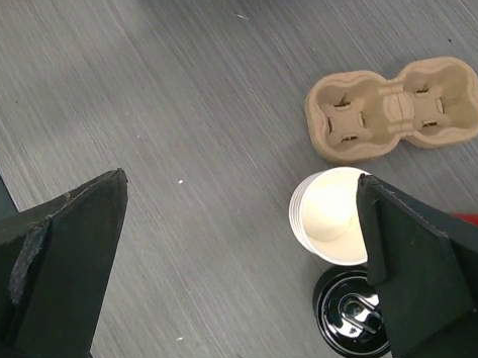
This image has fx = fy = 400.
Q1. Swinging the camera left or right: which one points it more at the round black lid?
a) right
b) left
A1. a)

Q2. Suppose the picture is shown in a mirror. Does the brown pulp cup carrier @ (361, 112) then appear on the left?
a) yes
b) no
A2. a)

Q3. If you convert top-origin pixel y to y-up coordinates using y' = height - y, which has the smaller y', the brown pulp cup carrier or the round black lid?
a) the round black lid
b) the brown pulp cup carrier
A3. a)

